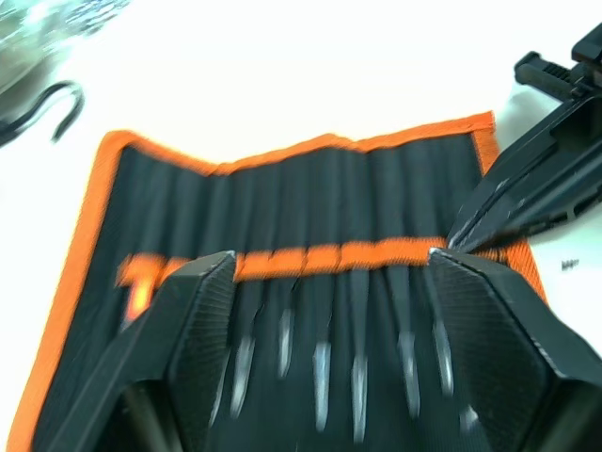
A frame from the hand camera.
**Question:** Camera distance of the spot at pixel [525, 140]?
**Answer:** About 14 centimeters from the camera.

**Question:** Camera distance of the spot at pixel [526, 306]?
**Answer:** About 6 centimeters from the camera.

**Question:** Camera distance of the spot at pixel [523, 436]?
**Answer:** About 6 centimeters from the camera.

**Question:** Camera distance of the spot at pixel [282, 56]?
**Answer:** About 25 centimeters from the camera.

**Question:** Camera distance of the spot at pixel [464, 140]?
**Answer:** About 17 centimeters from the camera.

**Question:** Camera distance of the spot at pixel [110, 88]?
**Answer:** About 30 centimeters from the camera.

